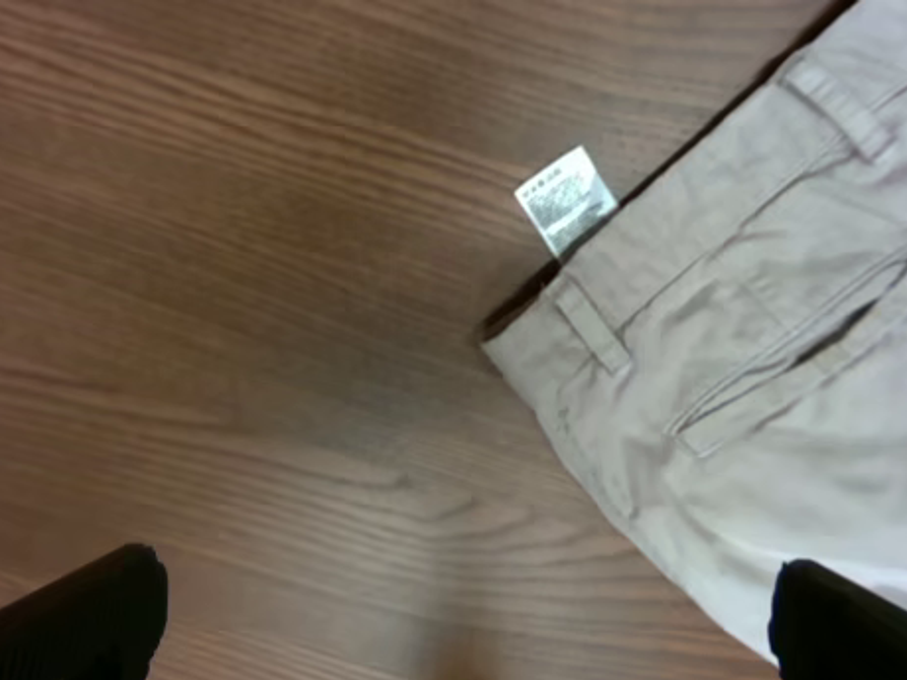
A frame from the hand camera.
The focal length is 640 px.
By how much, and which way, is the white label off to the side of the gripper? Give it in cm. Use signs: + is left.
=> -4.2
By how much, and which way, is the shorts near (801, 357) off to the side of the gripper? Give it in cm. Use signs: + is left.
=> -15.8
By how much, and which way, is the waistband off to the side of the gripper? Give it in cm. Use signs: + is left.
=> -14.7
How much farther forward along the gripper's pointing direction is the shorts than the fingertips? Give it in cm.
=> 20.4
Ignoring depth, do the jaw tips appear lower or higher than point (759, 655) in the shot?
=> higher
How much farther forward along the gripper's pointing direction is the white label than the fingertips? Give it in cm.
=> 22.4
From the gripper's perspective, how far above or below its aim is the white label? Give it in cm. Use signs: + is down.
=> -0.9
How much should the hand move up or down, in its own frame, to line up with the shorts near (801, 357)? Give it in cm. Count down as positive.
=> 6.3
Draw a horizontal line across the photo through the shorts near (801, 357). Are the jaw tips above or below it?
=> below
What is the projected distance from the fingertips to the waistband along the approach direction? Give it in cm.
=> 22.5
